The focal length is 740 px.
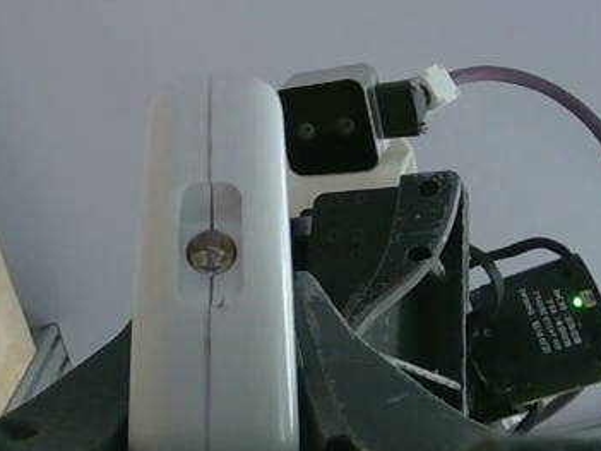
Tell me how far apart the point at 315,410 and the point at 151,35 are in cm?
70.7

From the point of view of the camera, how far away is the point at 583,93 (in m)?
0.801

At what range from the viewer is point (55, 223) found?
2.623 ft

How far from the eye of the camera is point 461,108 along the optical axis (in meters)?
0.797

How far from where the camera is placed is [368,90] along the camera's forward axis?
30.6cm

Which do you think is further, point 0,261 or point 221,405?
point 0,261

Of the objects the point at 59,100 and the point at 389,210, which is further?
the point at 59,100

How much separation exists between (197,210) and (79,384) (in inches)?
1.13

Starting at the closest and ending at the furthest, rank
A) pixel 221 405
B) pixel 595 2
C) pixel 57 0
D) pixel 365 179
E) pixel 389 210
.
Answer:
pixel 221 405, pixel 389 210, pixel 365 179, pixel 57 0, pixel 595 2

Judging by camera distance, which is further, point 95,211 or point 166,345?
point 95,211

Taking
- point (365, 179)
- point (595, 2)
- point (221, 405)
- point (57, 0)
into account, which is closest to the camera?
point (221, 405)

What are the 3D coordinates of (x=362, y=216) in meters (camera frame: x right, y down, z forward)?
(0.023, -0.004, 0.291)

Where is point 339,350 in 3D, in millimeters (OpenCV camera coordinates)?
(5, 18, 109)

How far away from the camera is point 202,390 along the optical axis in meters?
0.072

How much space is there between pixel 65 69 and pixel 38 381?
326mm

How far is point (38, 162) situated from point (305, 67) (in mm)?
303

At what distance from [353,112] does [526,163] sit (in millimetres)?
562

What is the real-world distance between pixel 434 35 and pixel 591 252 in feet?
1.028

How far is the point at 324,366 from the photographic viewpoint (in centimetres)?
10.3

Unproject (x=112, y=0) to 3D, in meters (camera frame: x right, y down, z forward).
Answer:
(-0.192, -0.228, 0.729)

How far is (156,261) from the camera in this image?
3.02 inches

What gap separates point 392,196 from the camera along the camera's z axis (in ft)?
0.954

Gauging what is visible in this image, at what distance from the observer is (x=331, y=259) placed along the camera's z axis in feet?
0.934
